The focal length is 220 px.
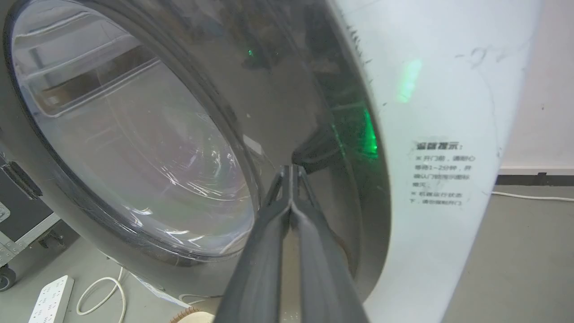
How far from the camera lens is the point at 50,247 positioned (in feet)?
2.906

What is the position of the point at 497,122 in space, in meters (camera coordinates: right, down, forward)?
(0.104, -0.018, 0.103)

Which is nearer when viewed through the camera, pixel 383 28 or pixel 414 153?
pixel 383 28

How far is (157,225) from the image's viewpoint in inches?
13.01

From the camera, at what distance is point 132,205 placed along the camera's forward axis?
1.090 ft

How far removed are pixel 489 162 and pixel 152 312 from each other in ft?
2.591

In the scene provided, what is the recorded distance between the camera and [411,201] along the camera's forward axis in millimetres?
144

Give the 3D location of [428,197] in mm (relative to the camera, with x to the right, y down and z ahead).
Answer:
(92, 24, 139)

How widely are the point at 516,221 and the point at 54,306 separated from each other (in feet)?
4.505

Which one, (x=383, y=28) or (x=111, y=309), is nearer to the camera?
(x=383, y=28)

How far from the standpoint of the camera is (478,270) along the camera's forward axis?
48.5 centimetres

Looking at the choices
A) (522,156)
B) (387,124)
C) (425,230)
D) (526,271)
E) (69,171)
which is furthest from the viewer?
(522,156)

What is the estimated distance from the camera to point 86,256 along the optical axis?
839mm

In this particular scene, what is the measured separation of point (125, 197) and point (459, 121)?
40.6 cm

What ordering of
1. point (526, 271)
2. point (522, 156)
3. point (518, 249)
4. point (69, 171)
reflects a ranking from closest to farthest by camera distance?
point (69, 171) < point (526, 271) < point (518, 249) < point (522, 156)

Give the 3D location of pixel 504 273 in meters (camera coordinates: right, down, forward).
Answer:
(0.492, 0.256, 0.463)

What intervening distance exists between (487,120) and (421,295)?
0.180 meters

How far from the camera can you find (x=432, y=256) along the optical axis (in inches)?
6.66

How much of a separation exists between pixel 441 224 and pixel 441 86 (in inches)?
3.84

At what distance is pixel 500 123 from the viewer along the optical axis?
0.103 meters

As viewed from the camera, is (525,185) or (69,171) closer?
(69,171)

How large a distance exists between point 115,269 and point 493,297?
1.081 metres

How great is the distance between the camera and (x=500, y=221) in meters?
0.559
